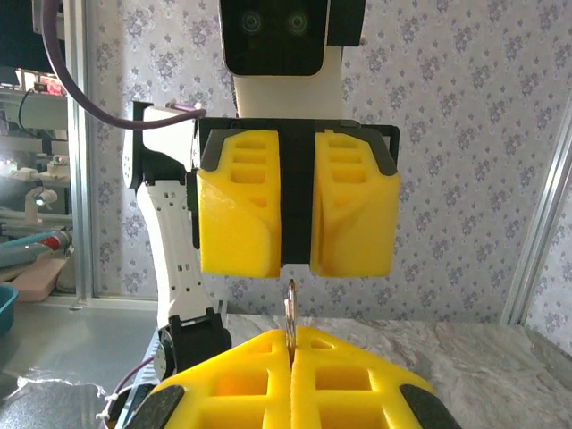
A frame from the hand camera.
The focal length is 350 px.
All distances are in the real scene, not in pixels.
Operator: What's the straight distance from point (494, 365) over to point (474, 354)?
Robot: 1.5 inches
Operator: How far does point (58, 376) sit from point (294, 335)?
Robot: 23.3 inches
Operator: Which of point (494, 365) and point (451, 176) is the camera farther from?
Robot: point (451, 176)
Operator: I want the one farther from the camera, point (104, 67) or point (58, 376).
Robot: point (104, 67)
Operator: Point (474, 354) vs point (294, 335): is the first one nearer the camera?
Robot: nope
